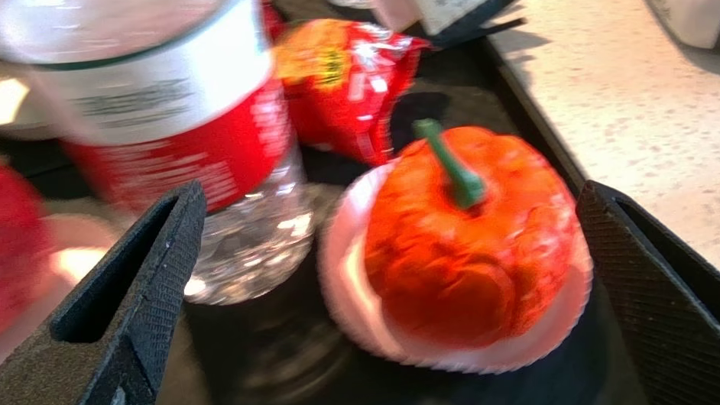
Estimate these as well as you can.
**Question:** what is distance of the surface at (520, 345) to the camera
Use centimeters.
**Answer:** about 16.6 cm

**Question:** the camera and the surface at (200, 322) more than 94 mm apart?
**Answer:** yes

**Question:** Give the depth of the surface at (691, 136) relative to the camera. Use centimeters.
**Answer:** about 24.9 cm

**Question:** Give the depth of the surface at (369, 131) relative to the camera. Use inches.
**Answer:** about 9.1 in

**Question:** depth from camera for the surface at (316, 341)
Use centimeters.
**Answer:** about 19.1 cm

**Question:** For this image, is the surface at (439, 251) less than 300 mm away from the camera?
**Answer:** yes

